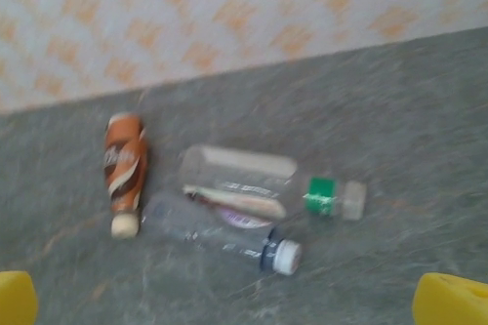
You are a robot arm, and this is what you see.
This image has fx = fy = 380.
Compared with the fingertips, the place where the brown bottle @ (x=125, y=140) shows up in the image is higher.
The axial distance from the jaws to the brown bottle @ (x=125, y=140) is 39.3 cm.
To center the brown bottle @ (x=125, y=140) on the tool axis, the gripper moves 13.1 cm to the left and 14.2 cm down.
